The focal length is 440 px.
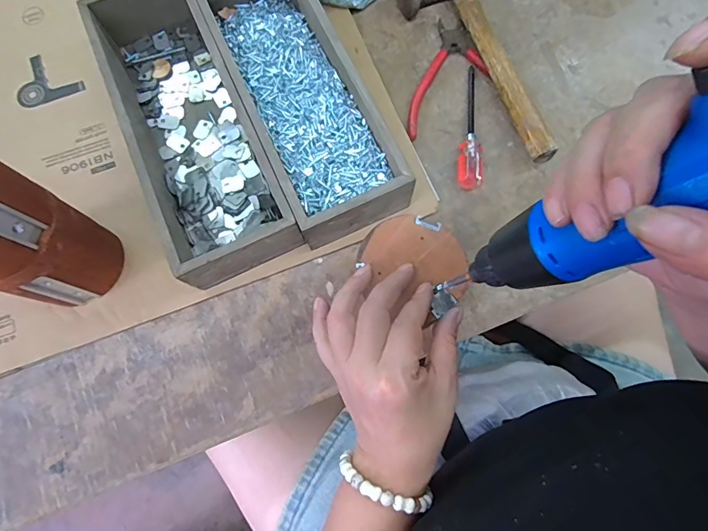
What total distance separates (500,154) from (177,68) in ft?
1.10

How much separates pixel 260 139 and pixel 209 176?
3.06 inches

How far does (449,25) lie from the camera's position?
1.500 ft

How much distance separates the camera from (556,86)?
17.32 inches

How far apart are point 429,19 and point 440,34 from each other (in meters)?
0.02

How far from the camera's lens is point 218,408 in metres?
0.38

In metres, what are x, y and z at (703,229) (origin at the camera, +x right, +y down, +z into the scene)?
(0.100, -0.011, 0.123)

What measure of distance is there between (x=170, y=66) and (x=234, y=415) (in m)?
0.34

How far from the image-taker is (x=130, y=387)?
387 mm

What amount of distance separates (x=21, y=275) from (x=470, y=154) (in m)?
0.37

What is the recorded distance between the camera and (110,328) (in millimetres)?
390

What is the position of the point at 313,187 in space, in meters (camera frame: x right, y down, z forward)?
(-0.035, -0.067, 0.369)

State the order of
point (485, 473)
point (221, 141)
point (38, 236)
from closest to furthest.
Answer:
point (485, 473) → point (38, 236) → point (221, 141)

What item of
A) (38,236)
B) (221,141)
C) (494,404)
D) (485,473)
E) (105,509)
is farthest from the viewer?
(105,509)

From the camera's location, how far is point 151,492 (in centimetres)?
99.4

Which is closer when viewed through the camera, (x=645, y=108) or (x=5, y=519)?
(x=645, y=108)

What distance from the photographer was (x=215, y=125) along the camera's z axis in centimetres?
42.1

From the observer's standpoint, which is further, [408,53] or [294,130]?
[408,53]

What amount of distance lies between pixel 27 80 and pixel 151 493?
0.89 metres

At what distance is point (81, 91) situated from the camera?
1.445ft

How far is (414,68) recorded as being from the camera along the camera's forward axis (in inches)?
17.64

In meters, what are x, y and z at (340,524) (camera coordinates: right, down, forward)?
(-0.008, 0.158, 0.275)

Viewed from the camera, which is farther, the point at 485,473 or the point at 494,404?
the point at 494,404
